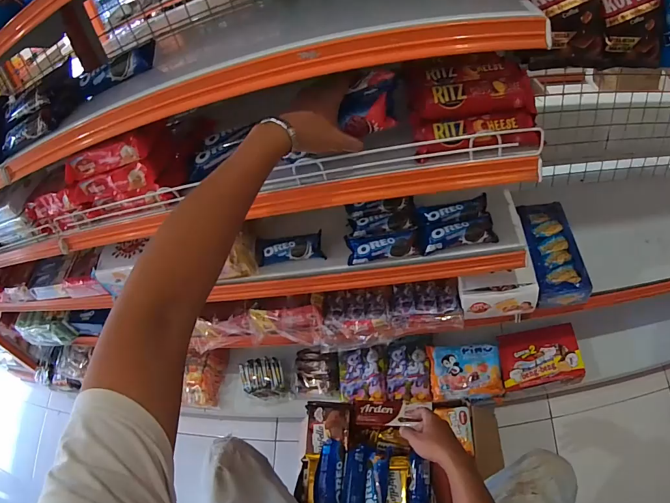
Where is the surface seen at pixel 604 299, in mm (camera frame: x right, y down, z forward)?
(584, 112, 726)

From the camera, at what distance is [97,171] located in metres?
0.574

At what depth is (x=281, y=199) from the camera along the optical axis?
564 millimetres

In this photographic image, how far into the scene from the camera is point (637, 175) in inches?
35.57

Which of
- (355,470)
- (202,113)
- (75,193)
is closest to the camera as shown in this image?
(75,193)

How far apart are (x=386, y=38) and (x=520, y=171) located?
0.845ft

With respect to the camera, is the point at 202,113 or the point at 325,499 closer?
the point at 325,499

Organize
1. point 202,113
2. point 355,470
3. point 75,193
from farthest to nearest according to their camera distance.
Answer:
point 202,113 > point 355,470 > point 75,193

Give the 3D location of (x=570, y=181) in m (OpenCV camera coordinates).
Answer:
(0.644, -0.191, 0.954)

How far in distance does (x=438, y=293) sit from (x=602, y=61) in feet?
1.815

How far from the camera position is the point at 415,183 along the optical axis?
1.711 ft

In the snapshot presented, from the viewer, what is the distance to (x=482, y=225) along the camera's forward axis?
0.629m

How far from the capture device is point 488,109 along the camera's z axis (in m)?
0.466

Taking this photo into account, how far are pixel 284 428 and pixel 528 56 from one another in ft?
3.655

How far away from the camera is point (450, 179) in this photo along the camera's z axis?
512mm

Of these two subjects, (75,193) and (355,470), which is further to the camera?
(355,470)

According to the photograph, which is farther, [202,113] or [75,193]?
[202,113]

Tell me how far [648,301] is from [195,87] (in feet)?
3.278

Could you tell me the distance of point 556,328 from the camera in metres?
0.935

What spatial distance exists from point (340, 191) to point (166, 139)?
32.9 centimetres

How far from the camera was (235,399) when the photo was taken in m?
1.107

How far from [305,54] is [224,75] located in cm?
9.6

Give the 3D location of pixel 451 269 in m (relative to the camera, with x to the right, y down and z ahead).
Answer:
(0.202, 0.033, 0.678)
